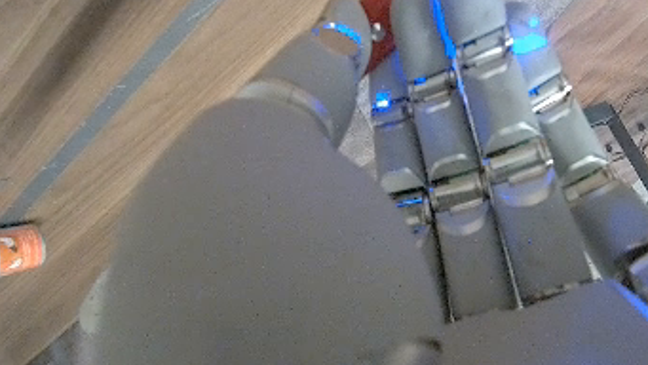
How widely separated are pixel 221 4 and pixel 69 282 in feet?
1.456

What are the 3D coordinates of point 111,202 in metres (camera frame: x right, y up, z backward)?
(-0.217, -0.021, -0.464)

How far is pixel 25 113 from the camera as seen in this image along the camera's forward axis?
0.303 metres

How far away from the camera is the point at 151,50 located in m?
0.311

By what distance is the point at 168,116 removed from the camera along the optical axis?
0.386 metres

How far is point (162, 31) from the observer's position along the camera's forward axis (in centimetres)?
30.1

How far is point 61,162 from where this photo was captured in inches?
14.34

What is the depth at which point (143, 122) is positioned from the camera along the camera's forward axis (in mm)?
377

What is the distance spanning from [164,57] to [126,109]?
2.19 inches

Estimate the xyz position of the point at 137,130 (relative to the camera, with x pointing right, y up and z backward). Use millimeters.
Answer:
(-155, 40, -381)

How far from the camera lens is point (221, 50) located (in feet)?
1.143

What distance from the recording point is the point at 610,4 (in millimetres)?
443

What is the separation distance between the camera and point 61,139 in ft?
1.124

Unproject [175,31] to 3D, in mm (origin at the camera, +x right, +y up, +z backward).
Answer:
(-99, 94, -307)
